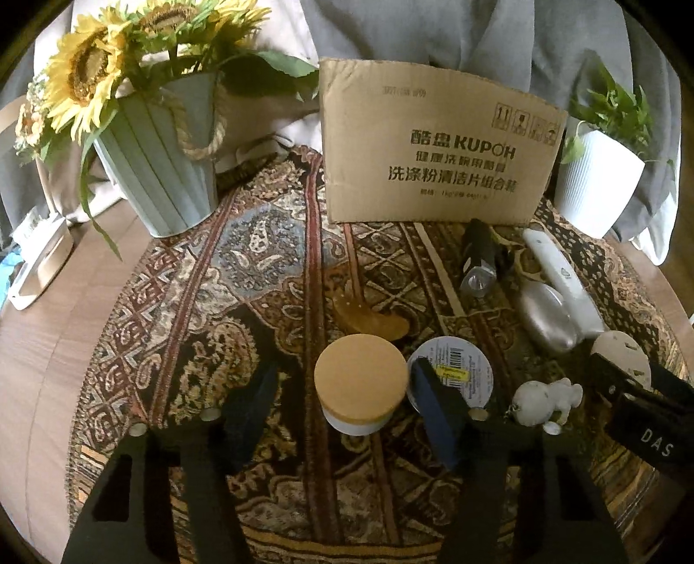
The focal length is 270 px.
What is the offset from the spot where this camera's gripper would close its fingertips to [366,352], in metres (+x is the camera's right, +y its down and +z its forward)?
(0.010, -0.009, -0.017)

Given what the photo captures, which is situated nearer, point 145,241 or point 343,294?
point 343,294

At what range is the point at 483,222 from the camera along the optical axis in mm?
204

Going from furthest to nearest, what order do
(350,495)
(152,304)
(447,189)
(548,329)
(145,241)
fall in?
(145,241), (447,189), (152,304), (548,329), (350,495)

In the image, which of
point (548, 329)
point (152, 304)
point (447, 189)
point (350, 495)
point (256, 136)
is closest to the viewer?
point (350, 495)

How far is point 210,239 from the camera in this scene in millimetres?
232

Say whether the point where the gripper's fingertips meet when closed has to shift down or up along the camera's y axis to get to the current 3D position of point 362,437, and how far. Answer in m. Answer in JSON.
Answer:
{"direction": "down", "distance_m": 0.038}

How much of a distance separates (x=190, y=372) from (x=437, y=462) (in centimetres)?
15.1

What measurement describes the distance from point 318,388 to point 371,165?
171mm

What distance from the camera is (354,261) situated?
0.207 metres

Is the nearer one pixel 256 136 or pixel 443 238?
pixel 443 238

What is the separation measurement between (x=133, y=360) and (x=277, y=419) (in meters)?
0.119

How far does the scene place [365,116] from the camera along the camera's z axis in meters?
0.161

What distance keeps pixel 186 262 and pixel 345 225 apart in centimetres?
15.2

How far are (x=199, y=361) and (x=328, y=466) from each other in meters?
0.101

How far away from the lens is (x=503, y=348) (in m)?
0.152

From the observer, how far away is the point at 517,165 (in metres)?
0.187

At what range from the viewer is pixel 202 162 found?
0.210 metres

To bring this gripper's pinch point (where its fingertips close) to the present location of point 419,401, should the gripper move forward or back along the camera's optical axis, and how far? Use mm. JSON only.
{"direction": "back", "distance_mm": 28}

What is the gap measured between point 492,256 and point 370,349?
0.131 meters

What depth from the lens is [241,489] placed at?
99 mm

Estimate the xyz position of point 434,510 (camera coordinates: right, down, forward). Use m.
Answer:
(0.044, 0.105, 0.091)

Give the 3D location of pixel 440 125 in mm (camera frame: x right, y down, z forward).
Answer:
(75, -130, 166)

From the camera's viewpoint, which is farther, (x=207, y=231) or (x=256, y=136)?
(x=256, y=136)

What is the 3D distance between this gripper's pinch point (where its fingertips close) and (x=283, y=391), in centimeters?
3.9

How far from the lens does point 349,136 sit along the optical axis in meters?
0.174

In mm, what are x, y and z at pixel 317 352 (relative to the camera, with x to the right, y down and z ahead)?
(-16, 35, 155)
